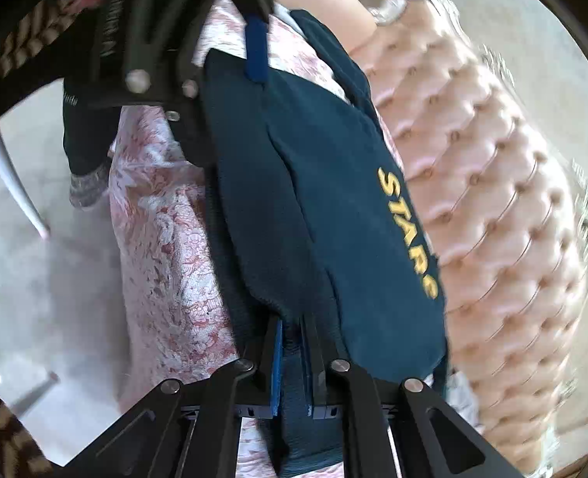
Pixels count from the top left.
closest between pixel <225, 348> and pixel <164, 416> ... pixel <164, 416>
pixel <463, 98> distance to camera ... 48 cm
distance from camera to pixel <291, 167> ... 15 cm
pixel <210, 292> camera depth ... 11 cm
